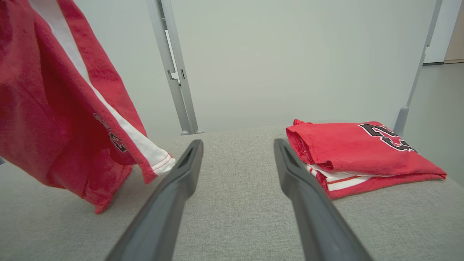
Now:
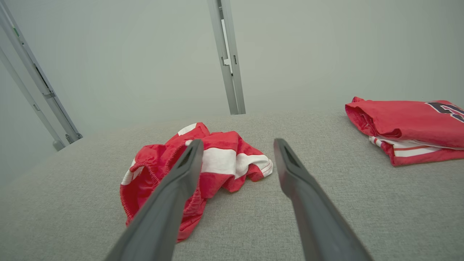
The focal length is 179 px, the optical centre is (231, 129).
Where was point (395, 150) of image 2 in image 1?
[328, 183]
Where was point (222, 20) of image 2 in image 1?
[165, 31]
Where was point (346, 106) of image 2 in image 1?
[287, 129]
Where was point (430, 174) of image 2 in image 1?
[362, 208]
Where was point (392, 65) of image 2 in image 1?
[331, 81]
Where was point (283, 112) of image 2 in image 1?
[228, 135]
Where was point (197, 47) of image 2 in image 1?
[140, 59]
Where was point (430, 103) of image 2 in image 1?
[363, 126]
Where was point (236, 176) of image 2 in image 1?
hidden
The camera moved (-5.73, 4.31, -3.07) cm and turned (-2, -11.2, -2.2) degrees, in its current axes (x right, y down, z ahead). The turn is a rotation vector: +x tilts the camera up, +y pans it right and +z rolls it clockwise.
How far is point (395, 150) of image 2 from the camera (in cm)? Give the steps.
In image 1: (328, 183)
Lens distortion: small
Corrected for the turn = (328, 183) rotated by (2, 11.2, 2.2) degrees = (375, 188)
Parallax in y = 188 − 150 = 38 px
Pixels from centre = 188 − 129 = 59 px
Depth = (focal length × move down − pixels from centre × move ahead) ÷ parallax = (179 × 4.31 − 59 × (-3.07)) ÷ 38 = (771.49 − (-181.13)) ÷ 38 = 952.62 ÷ 38 = 25.1 cm
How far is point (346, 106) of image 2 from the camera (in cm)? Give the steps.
In image 1: (287, 129)
Lens distortion: small
Corrected for the turn = (287, 129) rotated by (2, 11.2, 2.2) degrees = (329, 126)
Parallax in y = 126 − 106 = 20 px
Pixels from centre = 126 − 129 = -3 px
Depth = (focal length × move down − pixels from centre × move ahead) ÷ parallax = (179 × 4.31 − (-3) × (-3.07)) ÷ 20 = (771.49 − 9.21) ÷ 20 = 762.28 ÷ 20 = 38.1 cm
